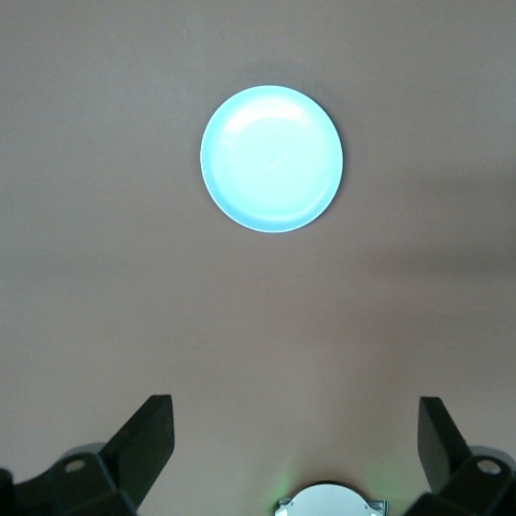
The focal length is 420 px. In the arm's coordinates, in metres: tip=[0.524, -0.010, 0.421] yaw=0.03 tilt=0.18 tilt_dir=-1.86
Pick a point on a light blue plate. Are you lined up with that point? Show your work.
Light blue plate: at (271, 149)
Going straight down, the gripper lands at: (331, 228)
Gap right in the image ≈ -0.078 m
Gap up in the image ≈ 0.107 m
Image right, in the arm's axes = (cos(yaw), sin(yaw)) = (cos(0.03), sin(0.03)) = (1.000, 0.030)
Image up, in the arm's axes = (-sin(yaw), cos(yaw)) = (-0.030, 1.000)
Move = gap right × image right + gap up × image up = -0.078 × (1.000, 0.030) + 0.107 × (-0.030, 1.000) = (-0.081, 0.105) m
New position = tip + move = (0.524, -0.010) + (-0.081, 0.105) = (0.443, 0.095) m
Length of the move = √((-0.081)² + 0.105²) = 0.133 m
Lined up (within 0.02 m)? 0.133 ≥ 0.02, so no
